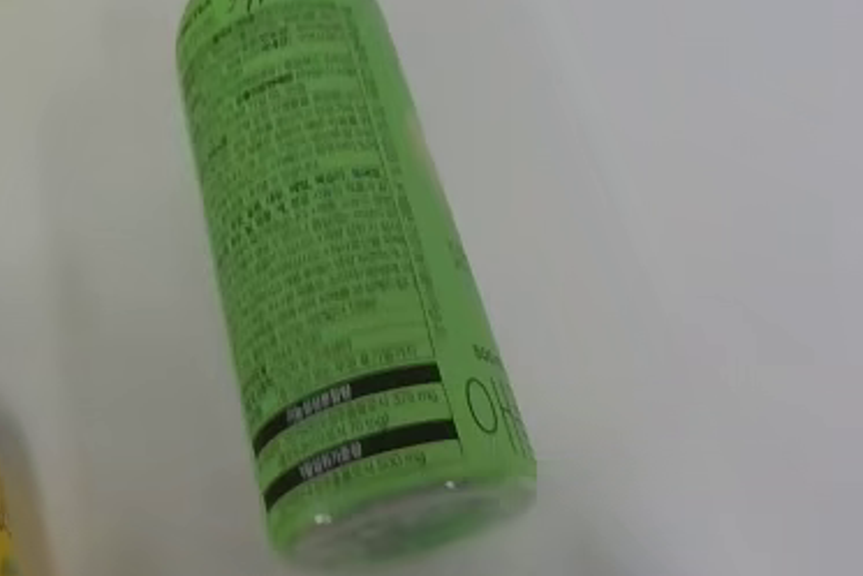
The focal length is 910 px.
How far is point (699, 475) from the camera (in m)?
0.242
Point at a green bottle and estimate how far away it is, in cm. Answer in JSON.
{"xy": [373, 382], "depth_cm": 19.0}
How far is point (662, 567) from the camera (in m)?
0.233
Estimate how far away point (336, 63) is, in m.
0.227
